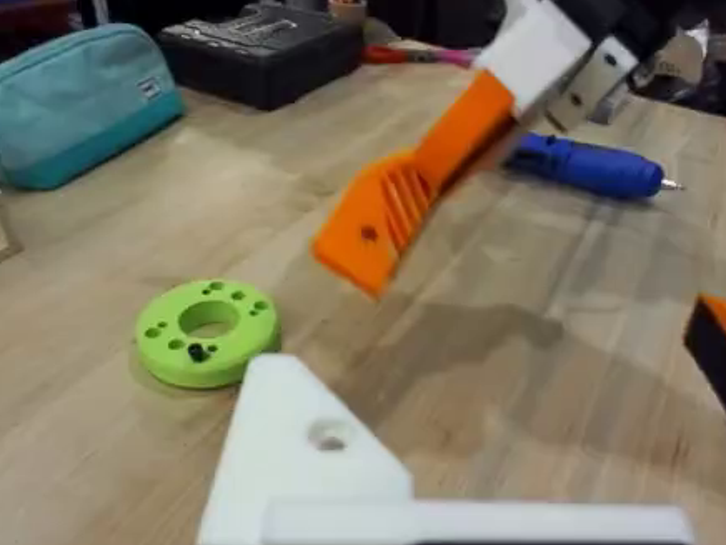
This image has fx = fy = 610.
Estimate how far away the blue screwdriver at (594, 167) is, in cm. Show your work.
Real size ≈ 4.4 cm
Edges: (590, 191), (599, 147)
Size in the image = √((599 − 590)² + (191 − 147)²) = 45 px
Distance = focal length × real size / size in the image = 610 × 4.4 / 45 = 59.6 cm
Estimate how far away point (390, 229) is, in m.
0.297
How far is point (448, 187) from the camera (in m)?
0.315
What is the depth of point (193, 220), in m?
0.514
